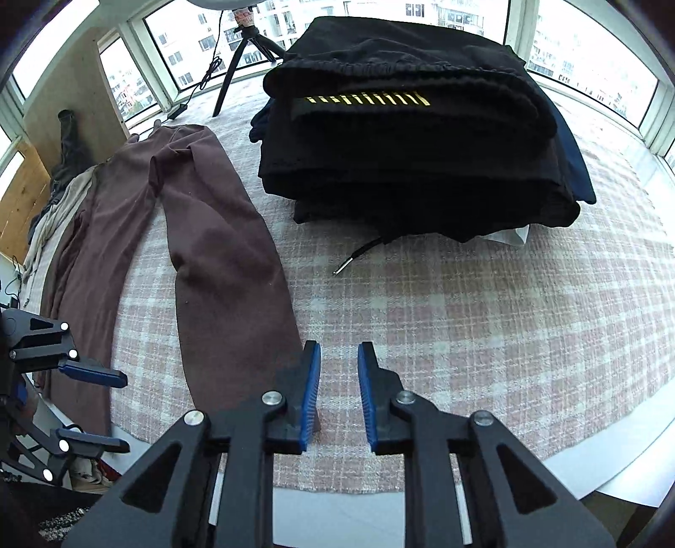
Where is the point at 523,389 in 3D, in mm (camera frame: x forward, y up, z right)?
(162, -88, 154)

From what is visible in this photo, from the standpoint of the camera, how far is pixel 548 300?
186 millimetres

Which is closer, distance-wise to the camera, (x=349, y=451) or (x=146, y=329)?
(x=349, y=451)

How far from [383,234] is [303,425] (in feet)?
0.60

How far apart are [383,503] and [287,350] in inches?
5.86

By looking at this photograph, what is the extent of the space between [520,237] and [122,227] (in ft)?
1.65

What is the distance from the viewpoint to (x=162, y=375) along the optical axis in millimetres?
203

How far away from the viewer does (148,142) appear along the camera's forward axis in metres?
0.37

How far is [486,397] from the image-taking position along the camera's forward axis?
6.55 inches

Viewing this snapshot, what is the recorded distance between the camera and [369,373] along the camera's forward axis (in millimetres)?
91

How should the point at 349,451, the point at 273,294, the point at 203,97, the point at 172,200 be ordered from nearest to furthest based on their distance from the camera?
the point at 349,451
the point at 273,294
the point at 172,200
the point at 203,97

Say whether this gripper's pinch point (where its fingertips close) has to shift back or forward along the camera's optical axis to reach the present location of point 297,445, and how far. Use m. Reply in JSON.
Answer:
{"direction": "back", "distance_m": 0.068}

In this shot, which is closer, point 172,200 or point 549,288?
point 549,288

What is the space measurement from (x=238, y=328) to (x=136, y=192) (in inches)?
13.57

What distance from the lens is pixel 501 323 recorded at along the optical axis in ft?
0.61

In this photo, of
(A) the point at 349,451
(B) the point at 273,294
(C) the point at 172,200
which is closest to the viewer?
(A) the point at 349,451

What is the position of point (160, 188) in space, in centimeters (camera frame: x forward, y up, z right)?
(30.1, 14.1, -26.6)

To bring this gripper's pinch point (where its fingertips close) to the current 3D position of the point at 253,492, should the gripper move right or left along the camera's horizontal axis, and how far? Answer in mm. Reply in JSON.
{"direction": "left", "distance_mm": 19}

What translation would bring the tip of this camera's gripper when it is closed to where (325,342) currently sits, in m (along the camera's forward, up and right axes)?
(0.072, -0.010, -0.012)

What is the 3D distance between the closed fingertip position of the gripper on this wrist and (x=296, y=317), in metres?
0.09

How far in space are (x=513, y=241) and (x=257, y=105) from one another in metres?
0.46

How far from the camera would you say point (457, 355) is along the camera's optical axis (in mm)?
183

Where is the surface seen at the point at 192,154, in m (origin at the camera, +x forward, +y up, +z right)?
(0.287, 0.180, -0.204)

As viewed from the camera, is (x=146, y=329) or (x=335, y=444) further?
(x=146, y=329)

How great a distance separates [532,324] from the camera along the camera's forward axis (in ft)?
0.59

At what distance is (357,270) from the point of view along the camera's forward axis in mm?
221
